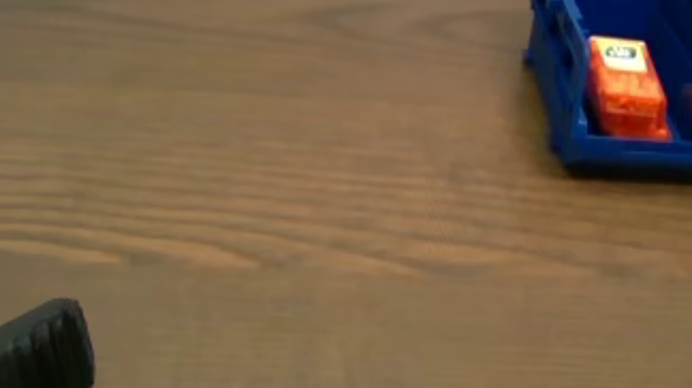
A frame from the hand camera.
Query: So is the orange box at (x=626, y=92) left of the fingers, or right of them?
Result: right
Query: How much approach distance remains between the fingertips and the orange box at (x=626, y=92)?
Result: 28.8 centimetres
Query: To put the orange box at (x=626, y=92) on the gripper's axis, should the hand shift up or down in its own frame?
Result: down
